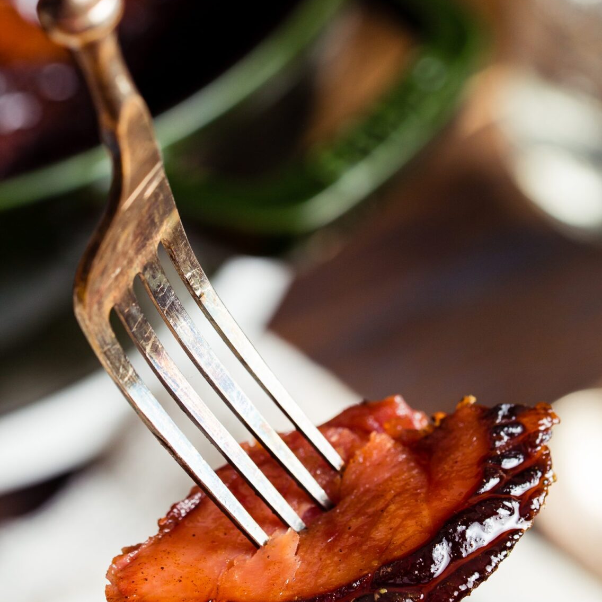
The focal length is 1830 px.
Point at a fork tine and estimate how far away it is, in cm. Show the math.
Location: (223, 378)
Edge pixels: (143, 267), (321, 506)
Size in the image = √((321 - 143)² + (506 - 267)²) = 298 px
Real size ≈ 4.0 cm
Depth = focal length · real size / size in the image = 1830 · 4.0 / 298 = 24.6 cm
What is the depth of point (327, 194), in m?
0.365
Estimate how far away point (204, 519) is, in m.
0.258
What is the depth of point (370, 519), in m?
0.249
